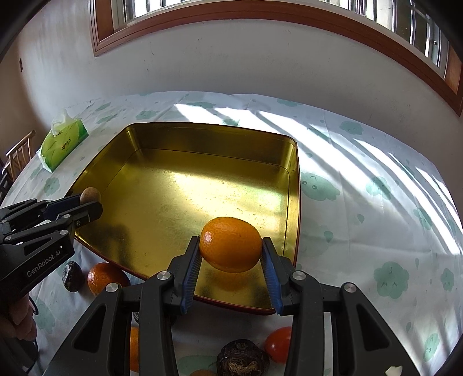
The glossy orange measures 1.5 inches across.
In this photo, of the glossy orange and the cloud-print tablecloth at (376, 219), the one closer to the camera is the glossy orange.
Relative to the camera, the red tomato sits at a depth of 3.4 inches.
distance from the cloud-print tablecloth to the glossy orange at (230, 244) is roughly 7.9 inches
